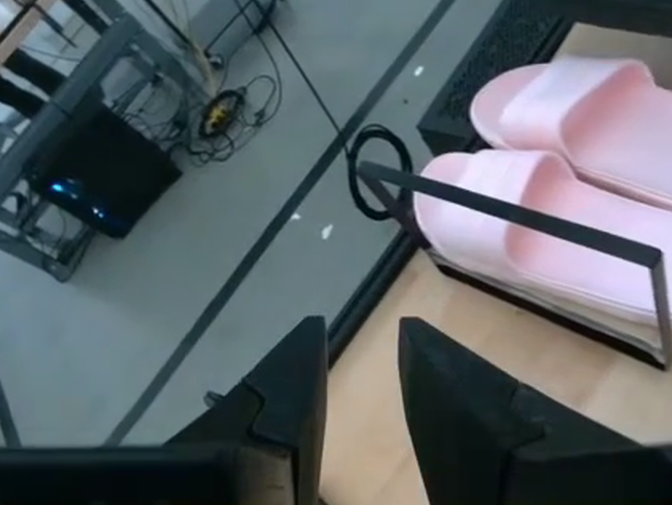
the point at (182,15) range from camera (m):
2.79
the point at (361,216) camera distance (m):
1.73
sensor-to-point at (403,85) distance (m):
1.95
nearer item, the point at (90,91) vs the point at (131,72):
point at (90,91)
viewer distance to the point at (227,369) (m):
1.71
the point at (0,366) depth value (m):
2.42
distance from the point at (0,366) to the point at (131,72) (m):
1.59
